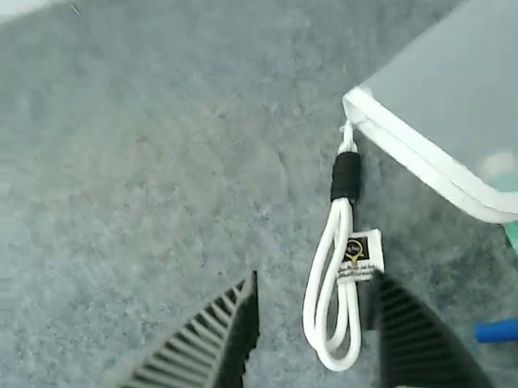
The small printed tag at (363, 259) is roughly 2.1 cm across.
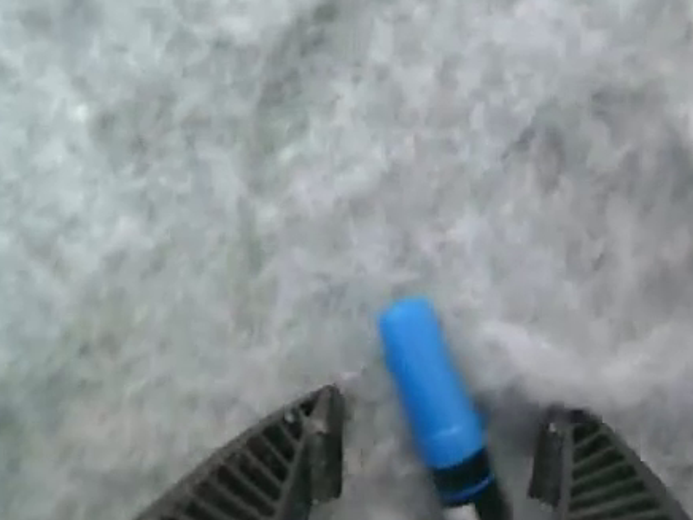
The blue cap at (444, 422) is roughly 1.1 cm across.
